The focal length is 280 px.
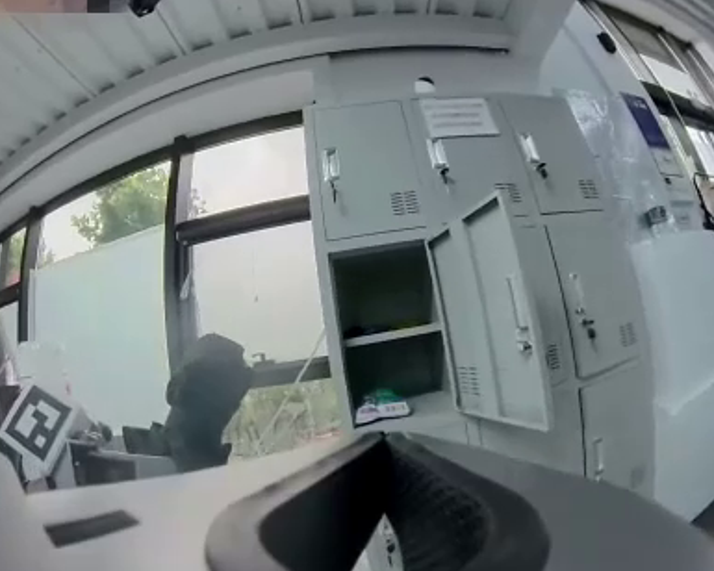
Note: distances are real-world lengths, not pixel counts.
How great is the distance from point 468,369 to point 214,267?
1.372 meters

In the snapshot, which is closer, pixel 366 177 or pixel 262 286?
pixel 366 177

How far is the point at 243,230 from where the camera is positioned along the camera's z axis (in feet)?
4.778

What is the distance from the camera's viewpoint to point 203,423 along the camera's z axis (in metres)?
0.247

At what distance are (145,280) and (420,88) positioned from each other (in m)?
1.680

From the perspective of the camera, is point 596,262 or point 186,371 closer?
point 186,371

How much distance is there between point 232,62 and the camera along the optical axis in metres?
1.272

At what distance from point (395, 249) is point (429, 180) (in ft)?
0.672

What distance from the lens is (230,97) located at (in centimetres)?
140.6

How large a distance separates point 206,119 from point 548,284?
196.2 centimetres

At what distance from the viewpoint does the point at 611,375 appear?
54.8 centimetres

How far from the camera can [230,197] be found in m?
1.545

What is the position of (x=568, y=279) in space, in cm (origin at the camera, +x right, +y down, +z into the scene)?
(54.9, -1.8, 61.1)

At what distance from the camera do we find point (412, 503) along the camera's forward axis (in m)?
0.081

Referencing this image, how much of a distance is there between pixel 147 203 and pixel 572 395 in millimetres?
2257

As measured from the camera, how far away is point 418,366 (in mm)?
987

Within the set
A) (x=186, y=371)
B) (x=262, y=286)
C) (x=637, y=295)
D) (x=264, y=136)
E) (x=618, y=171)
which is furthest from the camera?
(x=264, y=136)

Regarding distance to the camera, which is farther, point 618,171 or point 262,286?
point 262,286

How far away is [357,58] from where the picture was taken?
1.353m

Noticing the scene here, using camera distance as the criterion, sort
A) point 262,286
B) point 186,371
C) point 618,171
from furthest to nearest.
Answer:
1. point 262,286
2. point 618,171
3. point 186,371

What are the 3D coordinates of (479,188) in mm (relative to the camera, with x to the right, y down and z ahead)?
(321, -262, 678)

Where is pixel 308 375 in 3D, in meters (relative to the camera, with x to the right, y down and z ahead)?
(-0.229, 0.417, 1.276)

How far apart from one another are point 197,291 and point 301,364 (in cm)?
69.8
